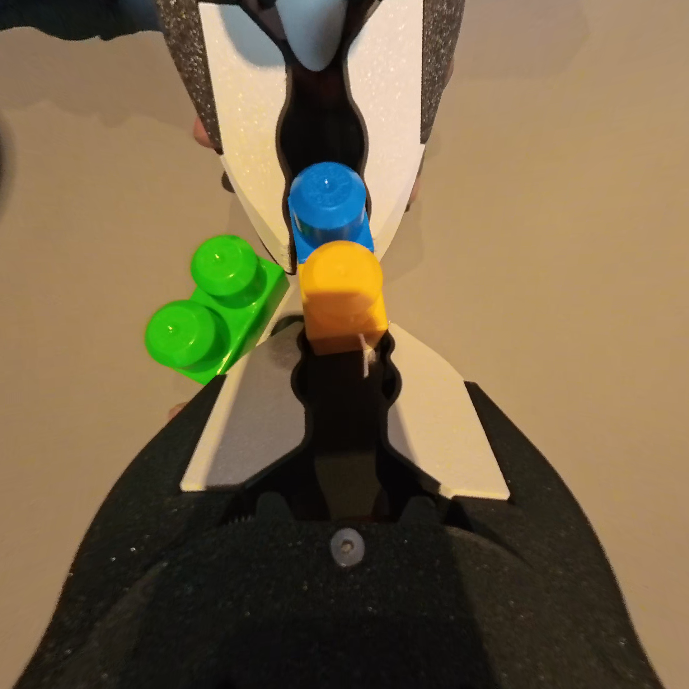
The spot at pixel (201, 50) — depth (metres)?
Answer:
approx. 0.097 metres
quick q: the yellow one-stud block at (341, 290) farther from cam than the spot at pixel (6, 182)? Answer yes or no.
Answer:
no
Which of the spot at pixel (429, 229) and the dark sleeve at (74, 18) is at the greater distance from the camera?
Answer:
the dark sleeve at (74, 18)
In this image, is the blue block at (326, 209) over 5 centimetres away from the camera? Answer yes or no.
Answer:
yes
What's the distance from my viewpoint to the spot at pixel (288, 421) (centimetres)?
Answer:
approx. 7.8 centimetres
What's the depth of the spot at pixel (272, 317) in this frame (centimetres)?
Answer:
approx. 15.0 centimetres
